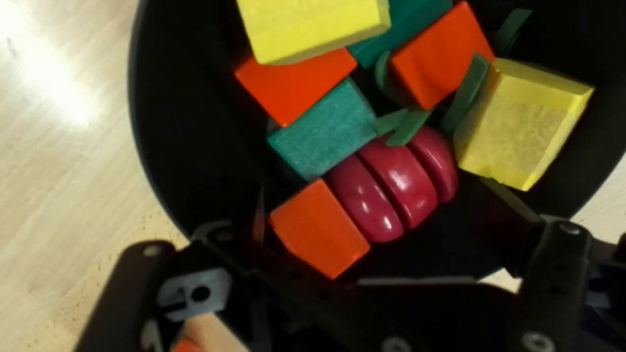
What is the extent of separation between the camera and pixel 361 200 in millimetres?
163

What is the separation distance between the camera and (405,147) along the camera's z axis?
0.165m

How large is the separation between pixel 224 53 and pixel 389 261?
0.118 m

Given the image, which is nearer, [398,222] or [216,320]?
[398,222]

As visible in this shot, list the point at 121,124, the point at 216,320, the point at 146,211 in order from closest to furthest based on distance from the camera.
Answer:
the point at 121,124 < the point at 146,211 < the point at 216,320

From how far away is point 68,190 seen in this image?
198 millimetres

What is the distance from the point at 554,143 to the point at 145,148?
0.472 feet

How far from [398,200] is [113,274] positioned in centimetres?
11.3

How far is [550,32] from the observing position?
15.8cm

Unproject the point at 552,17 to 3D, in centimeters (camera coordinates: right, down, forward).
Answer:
(9.7, -6.5, 15.6)

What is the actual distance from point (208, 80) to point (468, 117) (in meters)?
0.107

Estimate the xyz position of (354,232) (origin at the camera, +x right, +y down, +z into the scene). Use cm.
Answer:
(1.8, 2.5, 16.4)

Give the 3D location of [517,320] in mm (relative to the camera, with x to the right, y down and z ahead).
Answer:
(39, 28, 72)

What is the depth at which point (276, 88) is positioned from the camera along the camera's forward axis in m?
0.148

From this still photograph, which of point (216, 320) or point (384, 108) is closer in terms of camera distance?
point (384, 108)

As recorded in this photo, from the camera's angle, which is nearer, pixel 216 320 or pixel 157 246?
pixel 157 246

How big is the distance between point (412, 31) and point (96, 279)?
0.225 meters

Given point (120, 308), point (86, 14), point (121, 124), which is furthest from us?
point (121, 124)

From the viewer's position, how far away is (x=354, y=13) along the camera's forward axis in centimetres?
11.3

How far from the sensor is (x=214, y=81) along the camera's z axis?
0.491 feet

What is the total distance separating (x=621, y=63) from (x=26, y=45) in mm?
237

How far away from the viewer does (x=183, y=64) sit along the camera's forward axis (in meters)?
0.130

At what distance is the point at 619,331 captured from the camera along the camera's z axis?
10.9 cm
